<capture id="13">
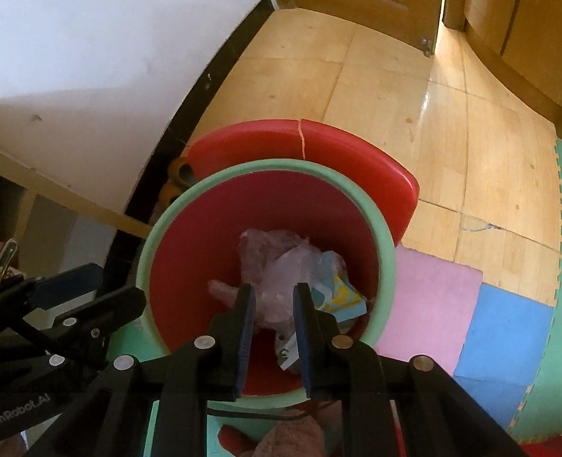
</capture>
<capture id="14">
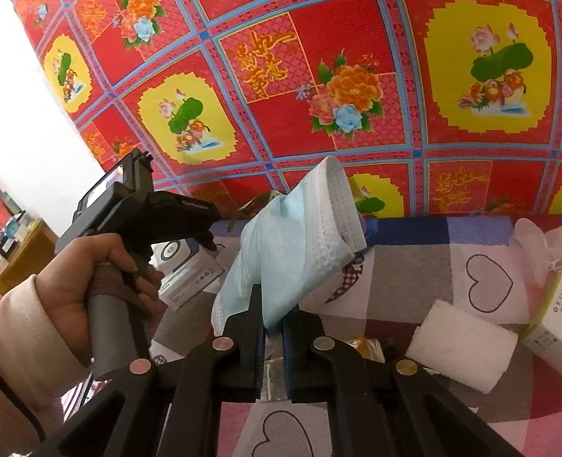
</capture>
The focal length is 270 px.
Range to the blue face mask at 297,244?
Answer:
92mm
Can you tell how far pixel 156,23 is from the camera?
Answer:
167mm
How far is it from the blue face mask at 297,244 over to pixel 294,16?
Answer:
169mm
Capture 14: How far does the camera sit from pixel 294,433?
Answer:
156mm
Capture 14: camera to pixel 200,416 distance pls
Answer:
47mm
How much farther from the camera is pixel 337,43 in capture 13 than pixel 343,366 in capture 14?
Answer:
857mm
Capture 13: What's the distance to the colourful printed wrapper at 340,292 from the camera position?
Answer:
245mm
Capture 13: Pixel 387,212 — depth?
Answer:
263mm
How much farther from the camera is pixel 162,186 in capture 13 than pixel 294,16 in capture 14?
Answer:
770mm
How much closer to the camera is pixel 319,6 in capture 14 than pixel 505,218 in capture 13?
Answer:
457mm
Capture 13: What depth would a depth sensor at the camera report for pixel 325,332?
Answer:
89mm
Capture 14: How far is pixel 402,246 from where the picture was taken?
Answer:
235mm
